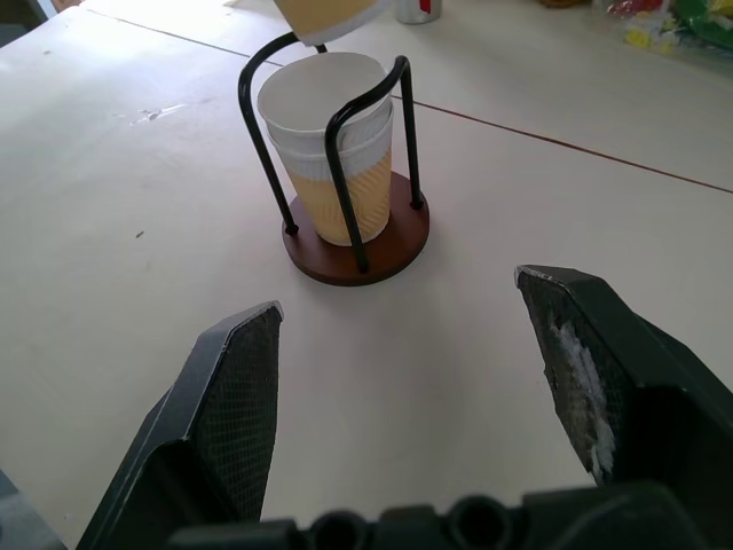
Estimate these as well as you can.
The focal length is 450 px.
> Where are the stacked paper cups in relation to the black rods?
The stacked paper cups are standing between the black rods of the holder.
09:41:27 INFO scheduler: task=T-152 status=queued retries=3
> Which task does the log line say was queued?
T-152
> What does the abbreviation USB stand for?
Universal Serial Bus
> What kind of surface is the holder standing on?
A white tabletop
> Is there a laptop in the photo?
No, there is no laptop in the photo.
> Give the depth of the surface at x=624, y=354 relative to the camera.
~0.062 m
